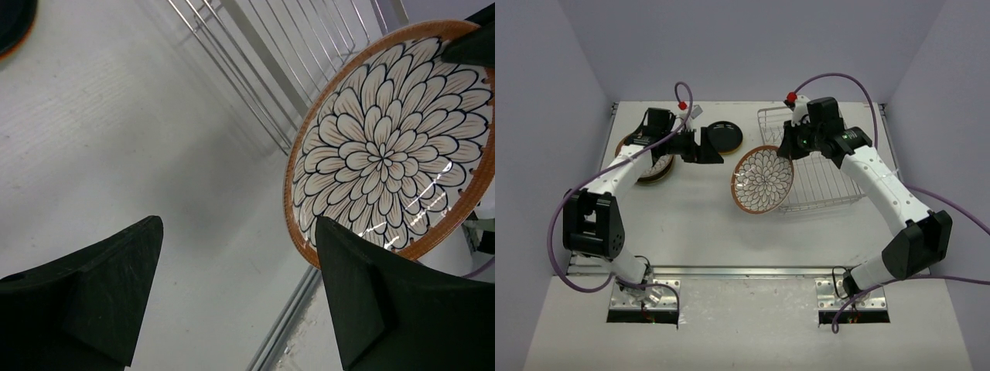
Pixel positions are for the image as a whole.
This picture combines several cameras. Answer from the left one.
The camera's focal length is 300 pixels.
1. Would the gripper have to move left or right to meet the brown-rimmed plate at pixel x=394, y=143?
right
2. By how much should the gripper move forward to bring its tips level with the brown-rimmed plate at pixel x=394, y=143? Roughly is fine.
approximately 98 millimetres
